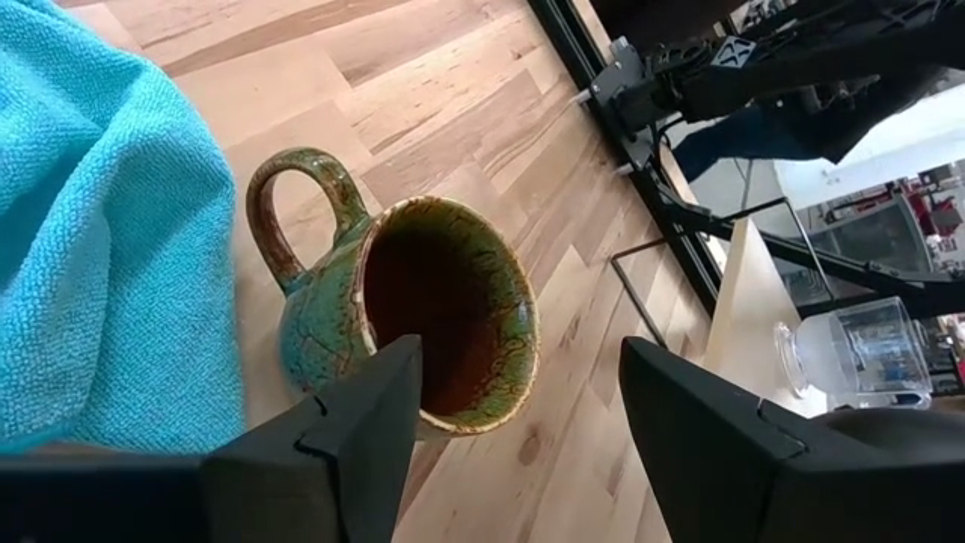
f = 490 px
- Which way must you shift to be aligned with the brown-lined mug: left or right? Tell me briefly.
- Left, that's it.
- How close are the fingertips to the cloth located at (122, 374), distance-wise? Tell me briefly.
- Something like 17.9 centimeters.
